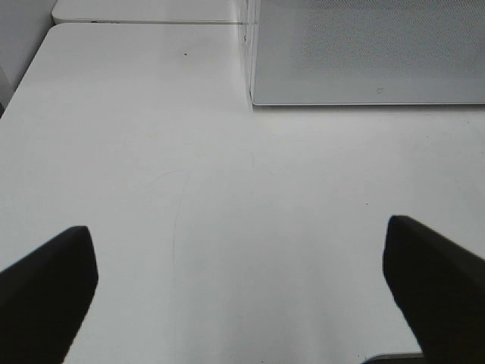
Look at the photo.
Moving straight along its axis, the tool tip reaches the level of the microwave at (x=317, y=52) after 386 millimeters.
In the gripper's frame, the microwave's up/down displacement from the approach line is 38 millimeters up.
